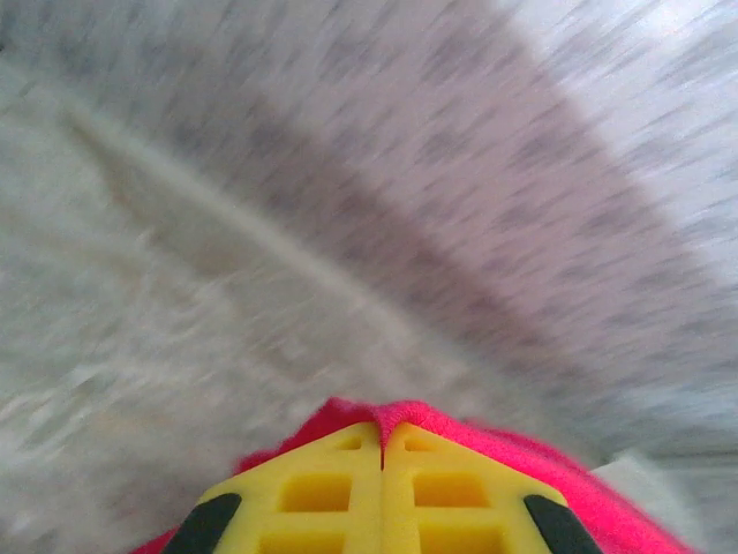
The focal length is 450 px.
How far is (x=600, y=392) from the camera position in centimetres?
75.1

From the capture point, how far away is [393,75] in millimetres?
367

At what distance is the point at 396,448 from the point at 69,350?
38.5 cm

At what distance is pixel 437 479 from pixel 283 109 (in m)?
0.40

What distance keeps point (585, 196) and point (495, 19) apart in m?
0.19

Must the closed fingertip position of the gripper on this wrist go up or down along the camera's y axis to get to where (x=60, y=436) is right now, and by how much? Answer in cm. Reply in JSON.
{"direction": "down", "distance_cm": 8.7}

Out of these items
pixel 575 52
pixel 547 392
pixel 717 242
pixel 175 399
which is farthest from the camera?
pixel 547 392

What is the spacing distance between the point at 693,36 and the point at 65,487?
0.55 meters

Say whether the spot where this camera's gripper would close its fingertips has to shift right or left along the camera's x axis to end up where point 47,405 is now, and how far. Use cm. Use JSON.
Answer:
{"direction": "left", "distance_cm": 25.4}

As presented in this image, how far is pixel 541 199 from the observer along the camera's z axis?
0.44 metres

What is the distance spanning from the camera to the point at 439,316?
2.138 ft

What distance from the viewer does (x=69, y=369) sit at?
0.36 metres

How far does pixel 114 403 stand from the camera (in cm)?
37.5

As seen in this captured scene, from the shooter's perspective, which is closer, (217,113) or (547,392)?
(217,113)

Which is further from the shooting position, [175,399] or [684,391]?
[684,391]

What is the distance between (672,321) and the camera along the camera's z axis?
1.827ft

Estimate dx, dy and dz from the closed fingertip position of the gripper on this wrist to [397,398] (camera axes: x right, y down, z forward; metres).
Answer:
(0.028, 0.121, 0.491)

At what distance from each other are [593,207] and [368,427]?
0.42 m

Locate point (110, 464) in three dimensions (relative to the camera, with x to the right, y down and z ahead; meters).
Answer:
(-0.212, 0.150, 0.359)

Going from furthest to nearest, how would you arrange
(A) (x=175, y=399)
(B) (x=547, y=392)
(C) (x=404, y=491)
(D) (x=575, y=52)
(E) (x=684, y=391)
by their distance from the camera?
1. (B) (x=547, y=392)
2. (E) (x=684, y=391)
3. (A) (x=175, y=399)
4. (D) (x=575, y=52)
5. (C) (x=404, y=491)

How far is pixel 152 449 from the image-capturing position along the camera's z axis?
38.3 centimetres

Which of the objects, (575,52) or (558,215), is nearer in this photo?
(575,52)

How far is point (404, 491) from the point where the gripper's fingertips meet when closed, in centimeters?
2.9

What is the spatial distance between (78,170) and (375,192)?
0.28m

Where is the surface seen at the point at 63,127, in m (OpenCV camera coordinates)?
(-0.292, -0.141, 0.420)

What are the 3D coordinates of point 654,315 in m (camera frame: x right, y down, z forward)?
(0.346, 0.047, 0.555)

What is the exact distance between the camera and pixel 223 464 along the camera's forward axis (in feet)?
1.37
